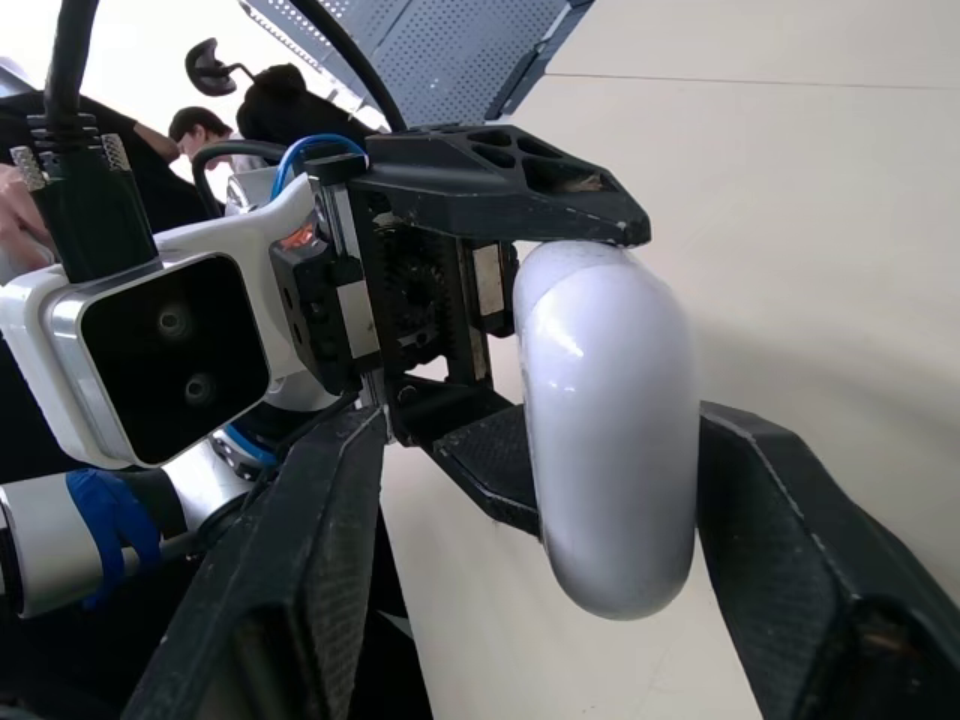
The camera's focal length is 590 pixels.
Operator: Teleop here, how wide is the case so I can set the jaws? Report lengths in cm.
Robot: Probably around 2.1 cm.
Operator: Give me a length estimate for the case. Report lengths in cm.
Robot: I'd guess 5.0 cm.
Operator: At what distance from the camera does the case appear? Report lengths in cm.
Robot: 7.0 cm from the camera.
